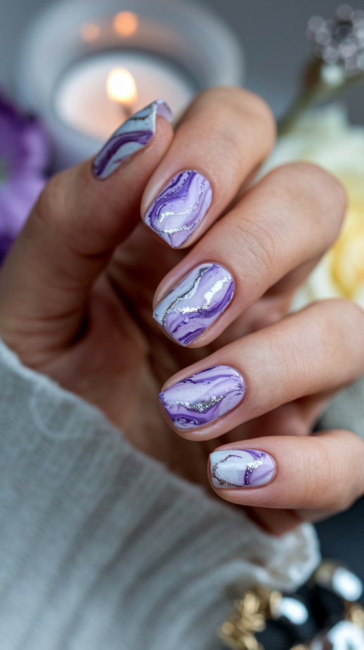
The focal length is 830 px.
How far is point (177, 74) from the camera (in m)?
0.241
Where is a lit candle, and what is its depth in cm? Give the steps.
Pixel: (117, 90)
Opposite edges: (54, 103), (186, 76)
Apparent span = √((186 - 54)² + (103 - 76)²) = 135 px
Physical span ≈ 3.8 cm
Distance from the camera = focal length · physical span / apparent span = 830 · 3.8 / 135 = 23.4 cm
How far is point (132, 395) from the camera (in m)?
0.181
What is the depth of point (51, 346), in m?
0.173
